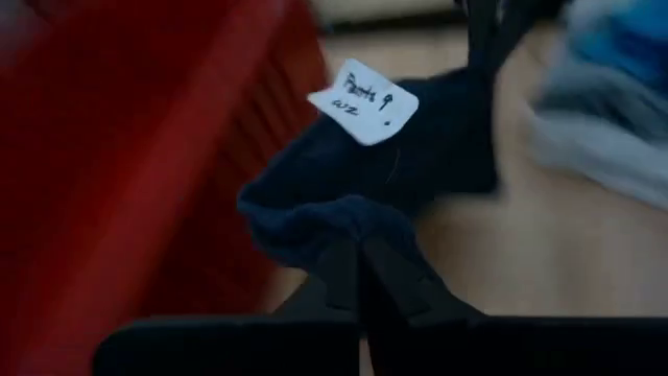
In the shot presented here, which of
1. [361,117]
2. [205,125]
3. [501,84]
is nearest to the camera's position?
[361,117]

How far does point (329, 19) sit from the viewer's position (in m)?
0.700

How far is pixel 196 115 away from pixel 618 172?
1.424 feet

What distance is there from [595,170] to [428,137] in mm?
316

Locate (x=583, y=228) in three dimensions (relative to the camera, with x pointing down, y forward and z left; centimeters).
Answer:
(3.9, 35.9, -26.5)

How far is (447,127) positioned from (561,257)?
0.265m

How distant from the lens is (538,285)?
0.341 meters

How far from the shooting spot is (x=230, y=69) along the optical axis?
0.292 meters

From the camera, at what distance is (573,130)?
370 mm

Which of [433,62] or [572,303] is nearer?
[572,303]

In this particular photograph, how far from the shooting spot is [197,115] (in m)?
0.271

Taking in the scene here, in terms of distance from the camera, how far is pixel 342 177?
6.75 inches

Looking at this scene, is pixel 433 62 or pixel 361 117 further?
pixel 433 62

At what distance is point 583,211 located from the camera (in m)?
0.368

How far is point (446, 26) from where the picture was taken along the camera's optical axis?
0.602 meters

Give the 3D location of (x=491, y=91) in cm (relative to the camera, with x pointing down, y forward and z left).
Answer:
(-5.4, 18.1, -8.3)

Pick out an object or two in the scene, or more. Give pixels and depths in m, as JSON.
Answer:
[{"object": "small white tag", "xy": [362, 100], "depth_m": 0.178}]

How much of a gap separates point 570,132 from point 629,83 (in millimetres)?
66
